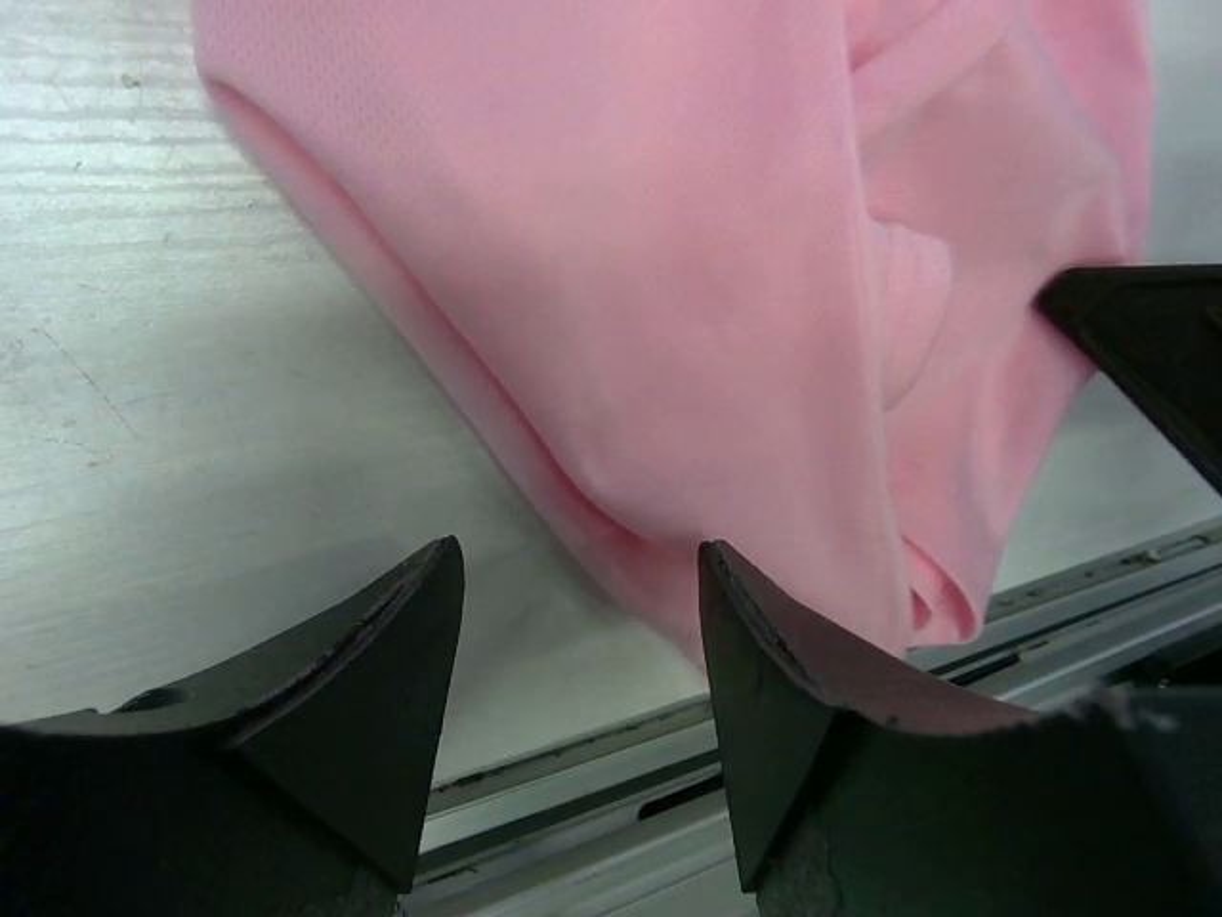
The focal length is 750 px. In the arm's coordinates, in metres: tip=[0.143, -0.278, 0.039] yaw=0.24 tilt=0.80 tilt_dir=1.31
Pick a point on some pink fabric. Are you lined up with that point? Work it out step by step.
Pink fabric: at (715, 256)
Where the gripper would land if it went straight down: (541, 525)
Offset right in the image ≈ 0.031 m
Offset up in the image ≈ 0.058 m
Image right, in the arm's axes = (cos(yaw), sin(yaw)) = (cos(0.24), sin(0.24)) = (0.971, 0.238)
Image up, in the arm's axes = (-sin(yaw), cos(yaw)) = (-0.238, 0.971)
Move = offset right * image right + offset up * image up = 0.031 * (0.971, 0.238) + 0.058 * (-0.238, 0.971) = (0.016, 0.064) m
Target = tip + move = (0.143, -0.278) + (0.016, 0.064) = (0.159, -0.214) m
Length of the move = sqrt(0.016^2 + 0.064^2) = 0.066 m
Lined up (within 0.02 m)? 0.066 >= 0.02, so no
